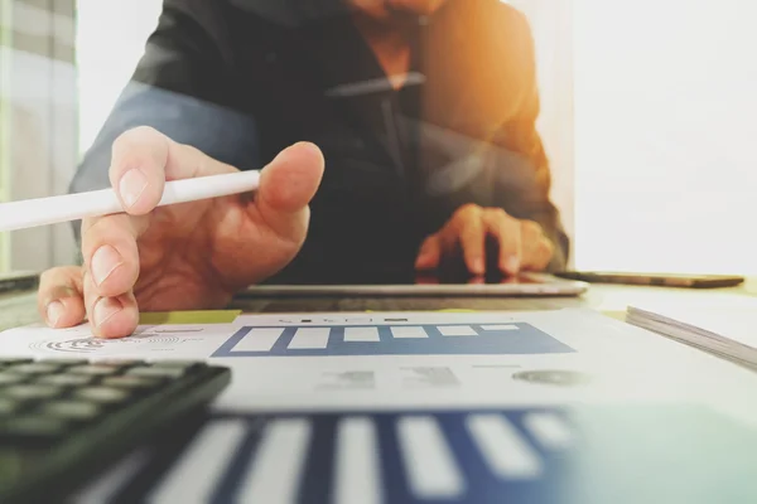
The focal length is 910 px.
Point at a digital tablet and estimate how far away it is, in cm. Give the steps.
Pixel: (432, 286)
Endpoints: (240, 294), (586, 284)
Apparent size = √((586 − 240)² + (294 − 284)²) = 346 px
Actual size ≈ 22.8 cm
Distance from the camera = focal length × actual size / apparent size = 910 × 22.8 / 346 = 60.0 cm
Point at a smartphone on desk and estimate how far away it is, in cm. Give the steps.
Pixel: (654, 279)
Endpoints: (558, 274), (742, 281)
Apparent size = √((742 − 558)² + (281 − 274)²) = 184 px
Actual size ≈ 13.4 cm
Distance from the camera = focal length × actual size / apparent size = 910 × 13.4 / 184 = 66.3 cm
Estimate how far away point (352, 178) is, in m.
0.913
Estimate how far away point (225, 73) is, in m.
0.861
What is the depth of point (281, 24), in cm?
89.5
